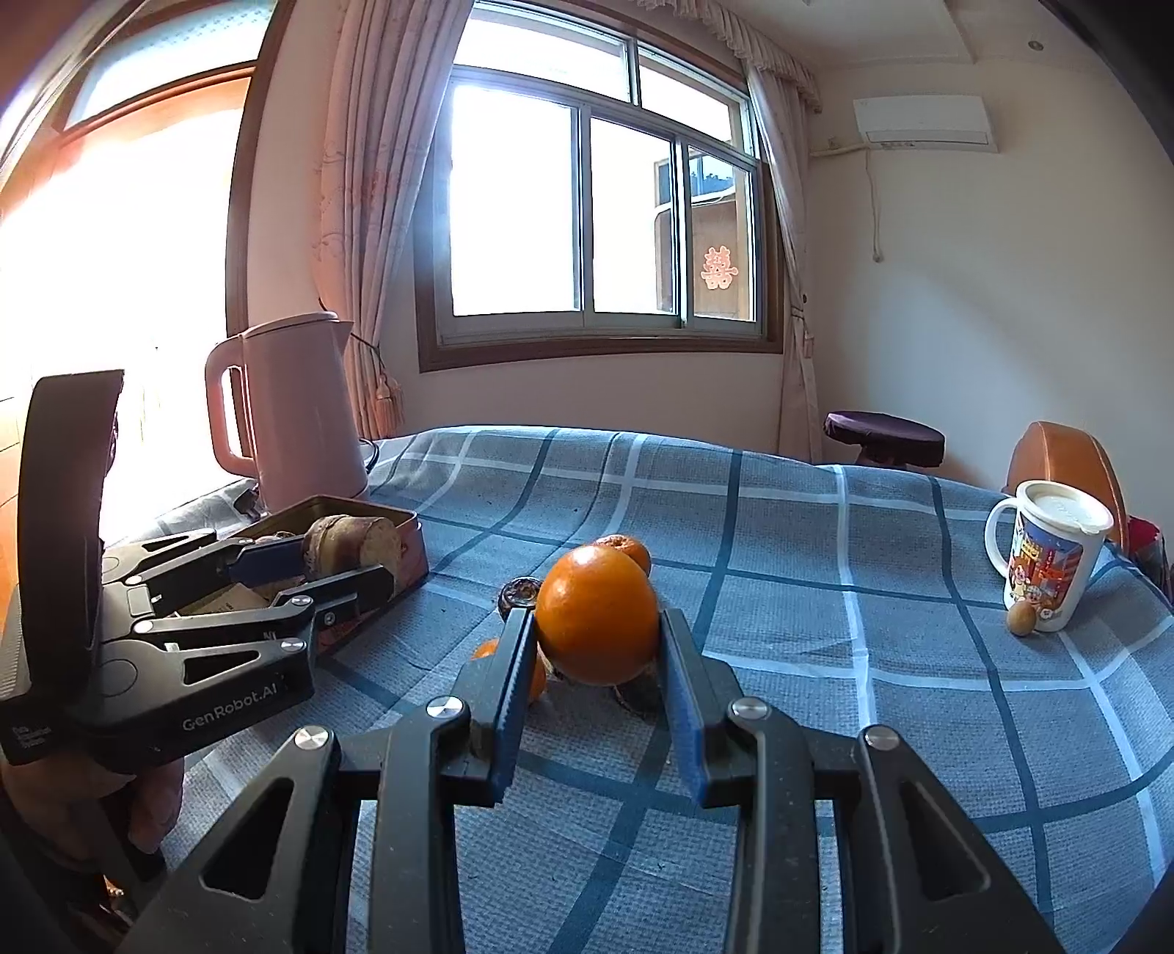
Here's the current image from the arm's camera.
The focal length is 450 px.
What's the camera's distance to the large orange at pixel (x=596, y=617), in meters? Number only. 0.108
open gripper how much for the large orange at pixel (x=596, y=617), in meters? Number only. 0.031
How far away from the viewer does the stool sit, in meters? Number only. 1.606
